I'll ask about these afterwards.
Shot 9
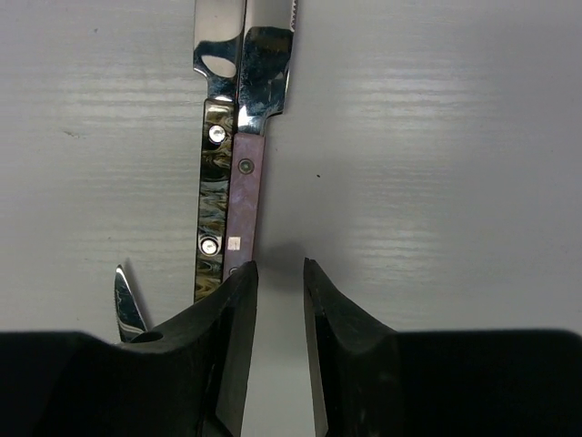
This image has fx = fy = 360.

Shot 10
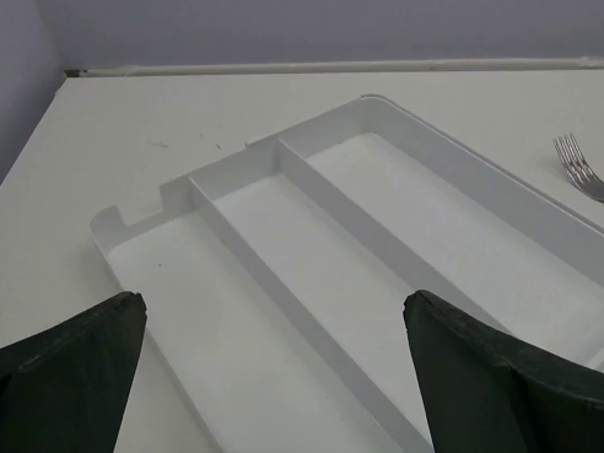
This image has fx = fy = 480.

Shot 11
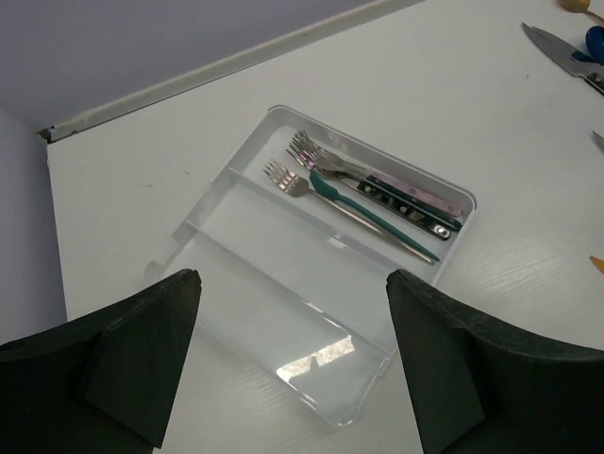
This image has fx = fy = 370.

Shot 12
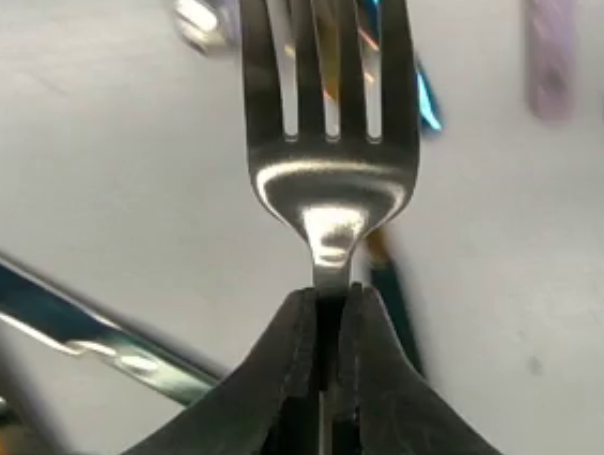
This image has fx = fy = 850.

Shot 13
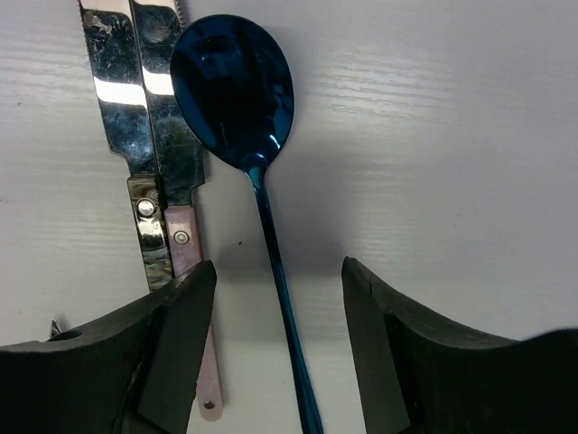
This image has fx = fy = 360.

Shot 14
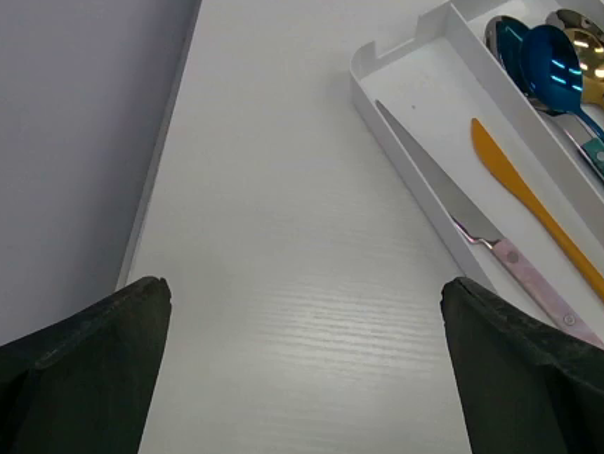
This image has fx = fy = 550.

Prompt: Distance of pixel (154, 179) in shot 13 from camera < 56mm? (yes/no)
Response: No

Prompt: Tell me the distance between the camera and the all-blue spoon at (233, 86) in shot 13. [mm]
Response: 124mm

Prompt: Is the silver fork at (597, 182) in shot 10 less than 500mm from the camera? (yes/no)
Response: Yes

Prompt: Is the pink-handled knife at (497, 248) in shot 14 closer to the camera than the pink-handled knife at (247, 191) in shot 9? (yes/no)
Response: No

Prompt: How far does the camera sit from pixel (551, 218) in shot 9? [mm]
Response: 149mm

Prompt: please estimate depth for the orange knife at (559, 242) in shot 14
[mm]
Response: 317mm

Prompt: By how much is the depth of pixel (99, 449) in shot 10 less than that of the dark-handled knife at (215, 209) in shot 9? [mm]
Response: 33mm

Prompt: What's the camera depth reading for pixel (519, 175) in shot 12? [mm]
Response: 259mm

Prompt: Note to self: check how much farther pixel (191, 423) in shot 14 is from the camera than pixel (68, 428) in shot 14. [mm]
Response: 224mm

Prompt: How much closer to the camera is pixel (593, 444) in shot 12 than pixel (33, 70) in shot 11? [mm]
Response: 199mm

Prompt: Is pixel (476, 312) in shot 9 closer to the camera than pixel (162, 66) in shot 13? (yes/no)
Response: No

